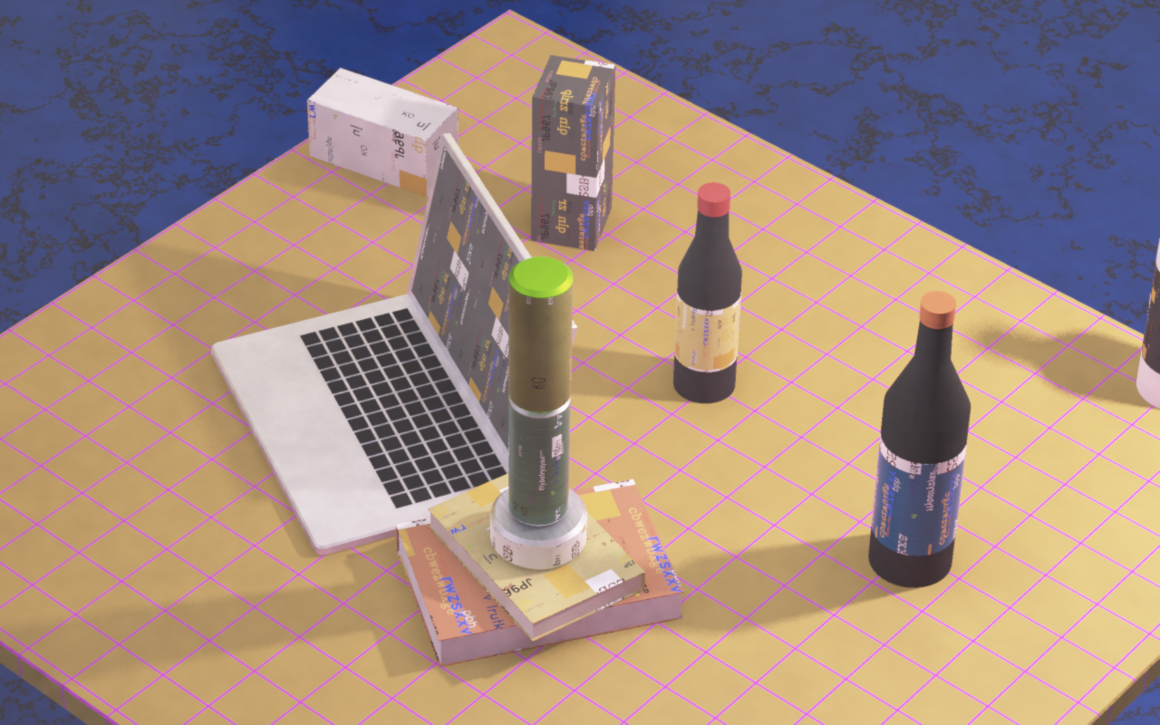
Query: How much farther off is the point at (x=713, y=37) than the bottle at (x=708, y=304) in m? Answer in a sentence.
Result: The point at (x=713, y=37) is 1.58 metres farther back.
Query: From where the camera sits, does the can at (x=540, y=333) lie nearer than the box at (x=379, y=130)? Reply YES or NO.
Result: YES.
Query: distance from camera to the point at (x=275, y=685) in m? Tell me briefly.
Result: 2.91 metres or so.
